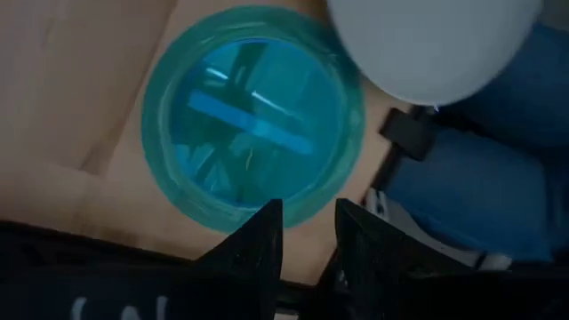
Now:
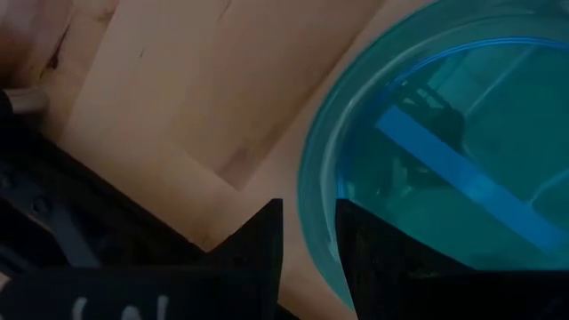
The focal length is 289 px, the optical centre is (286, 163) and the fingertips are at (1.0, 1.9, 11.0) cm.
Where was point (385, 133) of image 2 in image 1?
[195, 109]
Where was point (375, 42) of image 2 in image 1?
[171, 48]
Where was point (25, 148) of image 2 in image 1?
out of view
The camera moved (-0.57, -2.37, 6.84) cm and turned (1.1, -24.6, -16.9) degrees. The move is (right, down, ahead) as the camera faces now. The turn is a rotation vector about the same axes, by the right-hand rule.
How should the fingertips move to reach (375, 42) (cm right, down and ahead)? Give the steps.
In image 1: (171, 48)
Lens distortion: small
Without the rotation = (171, 48) rotated by (-1.1, 24.6, 16.9) degrees = (334, 51)
Parallax in x = 334 − 375 = -41 px
Pixels from centre = 334 − 286 = 48 px
Depth = (focal length × move right − pixels from centre × move ahead) / parallax = (289 × (-0.57) − 48 × 6.84) / (-41) = (-164.73 − 328.32) / (-41) = -493.05 / (-41) = 12.0 cm
Right of the camera = (x − centre x) × depth / focal length = (375 − 286) × 12.0 / 289 = 3.7 cm
Down from the camera = (y − centre y) × depth / focal length = (42 − 163) × 12.0 / 289 = -5.0 cm
From the fingertips = (right, down, depth) − fingertips = (3.7, -5.0, 12.0) − (1.0, 1.9, 11.0) = (2.7, -6.9, 1.0) cm
Between the fingers? no
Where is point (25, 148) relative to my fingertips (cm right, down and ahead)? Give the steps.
In image 1: out of view, so can't triangulate
Depth ≈ 14.4 cm
Right of the camera ≈ -13.2 cm
Down from the camera ≈ -0.8 cm
From the fingertips = (right, down, depth) − fingertips = (-13.2, -0.8, 14.4) − (1.0, 1.9, 11.0) = (-14.2, -2.7, 3.4) cm
Between the fingers? no
